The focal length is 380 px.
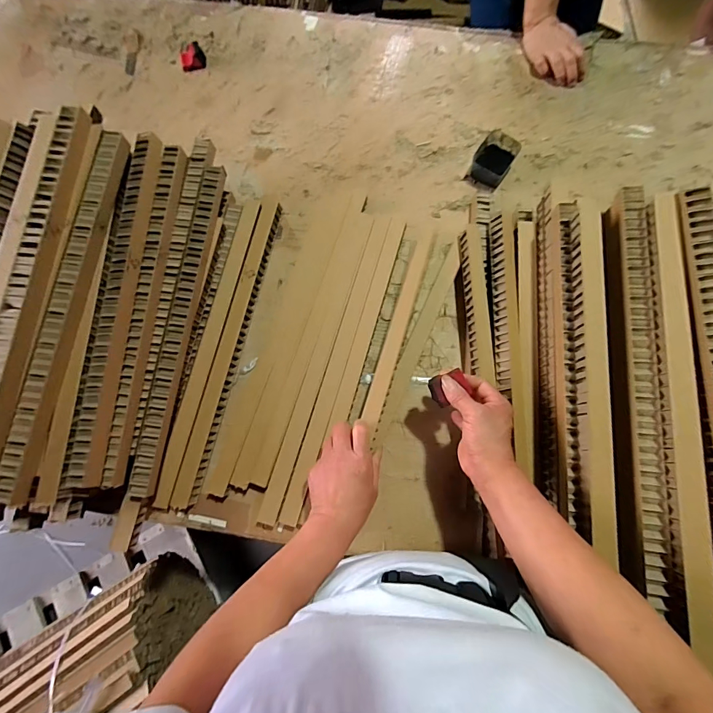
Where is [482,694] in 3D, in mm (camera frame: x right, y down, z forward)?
(65, 173, 196)

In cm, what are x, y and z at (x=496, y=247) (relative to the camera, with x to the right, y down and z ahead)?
(21.1, -16.5, 57.9)

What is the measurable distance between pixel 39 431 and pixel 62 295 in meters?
0.174

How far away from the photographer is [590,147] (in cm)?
66.0

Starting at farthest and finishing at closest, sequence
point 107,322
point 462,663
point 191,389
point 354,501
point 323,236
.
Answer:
1. point 323,236
2. point 191,389
3. point 107,322
4. point 354,501
5. point 462,663

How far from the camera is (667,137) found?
0.657 metres

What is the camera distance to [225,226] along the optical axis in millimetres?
629

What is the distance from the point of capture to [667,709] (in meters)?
0.260

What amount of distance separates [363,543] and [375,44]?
0.902 m

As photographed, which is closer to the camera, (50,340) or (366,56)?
(50,340)

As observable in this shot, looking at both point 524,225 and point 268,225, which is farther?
point 268,225

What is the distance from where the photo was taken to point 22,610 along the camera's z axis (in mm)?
1014

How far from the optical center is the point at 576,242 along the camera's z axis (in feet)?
1.571

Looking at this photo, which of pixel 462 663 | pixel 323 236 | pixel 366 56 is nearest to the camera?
pixel 462 663

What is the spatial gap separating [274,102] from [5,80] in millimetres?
579

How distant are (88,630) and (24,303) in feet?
2.268

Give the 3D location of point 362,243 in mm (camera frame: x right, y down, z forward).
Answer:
(9, -182, 620)

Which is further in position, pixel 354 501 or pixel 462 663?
pixel 354 501

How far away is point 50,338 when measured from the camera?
18.95 inches

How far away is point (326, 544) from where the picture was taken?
0.424 metres

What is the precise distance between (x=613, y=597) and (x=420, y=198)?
0.590 m

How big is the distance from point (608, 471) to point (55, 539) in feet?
4.788

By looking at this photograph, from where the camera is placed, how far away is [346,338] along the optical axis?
586 mm
